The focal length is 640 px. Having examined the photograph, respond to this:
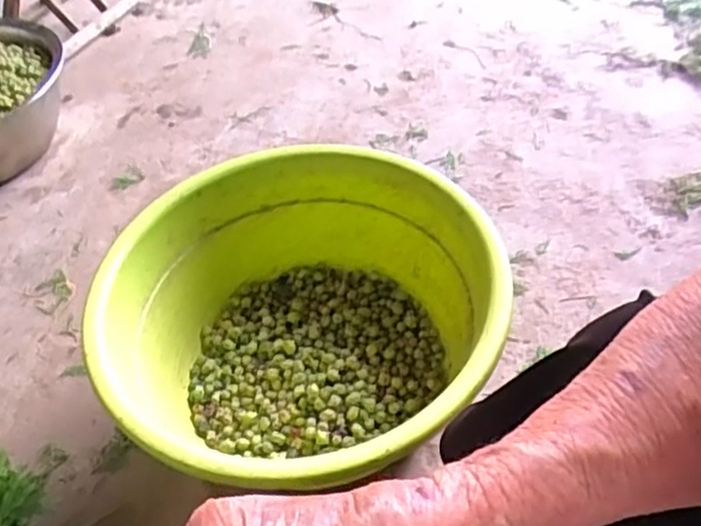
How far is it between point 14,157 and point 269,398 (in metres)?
0.709

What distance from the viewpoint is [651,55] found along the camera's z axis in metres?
1.249

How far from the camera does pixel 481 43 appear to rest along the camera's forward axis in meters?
1.322

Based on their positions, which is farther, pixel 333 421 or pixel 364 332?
pixel 364 332

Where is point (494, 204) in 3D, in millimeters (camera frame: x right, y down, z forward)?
(228, -92, 1019)

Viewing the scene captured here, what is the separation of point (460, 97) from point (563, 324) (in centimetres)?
53.4

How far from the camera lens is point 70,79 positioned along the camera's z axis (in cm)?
131.0

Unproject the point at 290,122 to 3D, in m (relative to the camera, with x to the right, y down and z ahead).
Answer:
(-0.111, -0.259, 1.188)

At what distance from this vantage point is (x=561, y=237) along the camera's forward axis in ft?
3.175

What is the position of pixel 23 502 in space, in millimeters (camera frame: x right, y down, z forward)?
(-360, 265, 712)

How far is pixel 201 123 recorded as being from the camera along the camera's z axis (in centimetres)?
123.3

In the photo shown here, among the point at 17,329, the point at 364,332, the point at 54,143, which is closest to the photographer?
the point at 364,332

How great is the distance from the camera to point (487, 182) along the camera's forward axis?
1054 millimetres

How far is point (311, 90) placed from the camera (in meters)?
1.266

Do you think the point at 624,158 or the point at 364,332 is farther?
the point at 624,158

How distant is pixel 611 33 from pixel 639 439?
127.9cm

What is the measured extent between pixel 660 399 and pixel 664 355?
0.061 ft

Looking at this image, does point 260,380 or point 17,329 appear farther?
point 17,329

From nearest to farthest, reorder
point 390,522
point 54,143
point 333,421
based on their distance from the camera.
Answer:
point 390,522
point 333,421
point 54,143

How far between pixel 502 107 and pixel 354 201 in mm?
470

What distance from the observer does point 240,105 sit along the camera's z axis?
125.3 centimetres

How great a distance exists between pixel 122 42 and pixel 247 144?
518mm

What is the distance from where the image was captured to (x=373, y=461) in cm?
56.7
